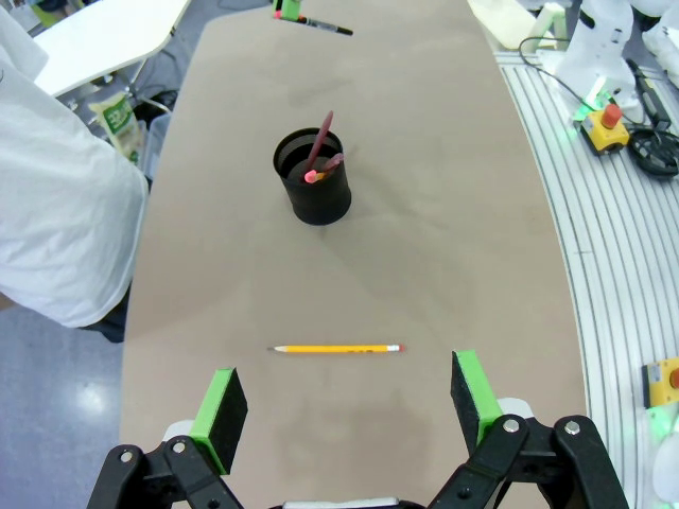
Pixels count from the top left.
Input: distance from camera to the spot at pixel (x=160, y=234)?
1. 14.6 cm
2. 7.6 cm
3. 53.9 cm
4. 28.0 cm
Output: 3. 53.9 cm
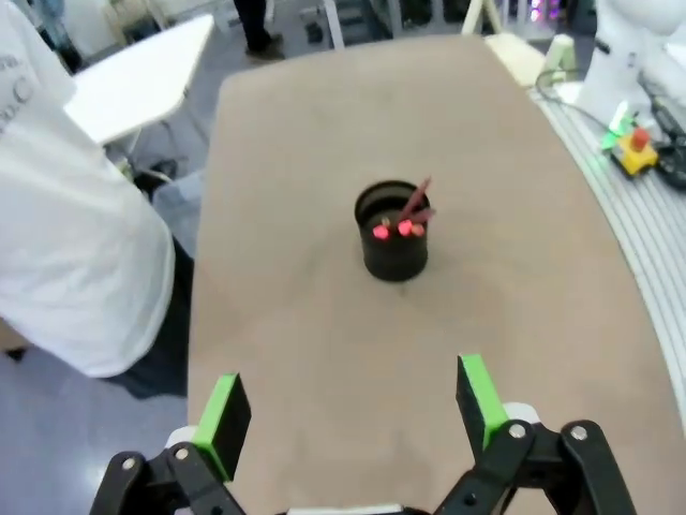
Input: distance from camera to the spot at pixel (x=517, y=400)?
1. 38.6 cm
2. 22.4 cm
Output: 1. 38.6 cm
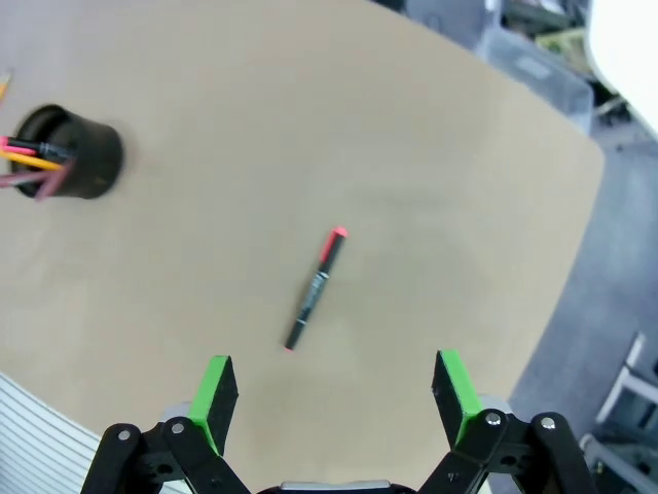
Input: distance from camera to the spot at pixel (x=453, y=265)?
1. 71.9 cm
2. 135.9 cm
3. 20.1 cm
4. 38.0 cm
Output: 4. 38.0 cm
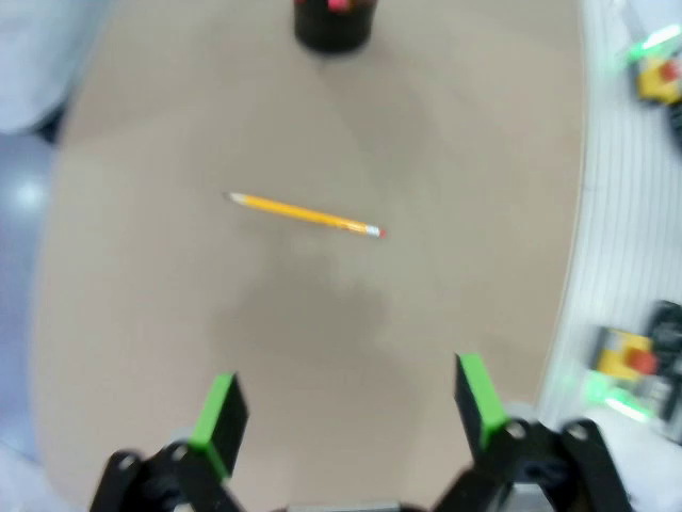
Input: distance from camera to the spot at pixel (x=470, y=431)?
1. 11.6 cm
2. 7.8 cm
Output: 1. 11.6 cm
